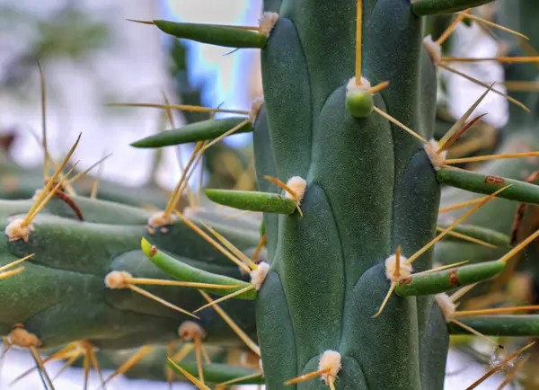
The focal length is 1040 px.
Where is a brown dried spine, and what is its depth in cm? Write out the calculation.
Position in the image: (67, 200)
Endpoints: (48, 179), (83, 219)
Span in the image = √((83 − 48)² + (219 − 179)²) = 53 px
Physical span ≈ 2.2 cm
Depth = focal length × physical span ÷ span in the image = 1040 × 2.2 ÷ 53 = 43.2 cm
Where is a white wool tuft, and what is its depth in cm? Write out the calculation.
Position in the image: (330, 364)
Endpoints: (326, 384), (331, 350)
Span in the image = √((331 − 326)² + (384 − 350)²) = 34 px
Physical span ≈ 1.1 cm
Depth = focal length × physical span ÷ span in the image = 1040 × 1.1 ÷ 34 = 33.6 cm
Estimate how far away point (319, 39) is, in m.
0.356
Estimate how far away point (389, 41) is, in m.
0.352
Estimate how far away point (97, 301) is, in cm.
40.7
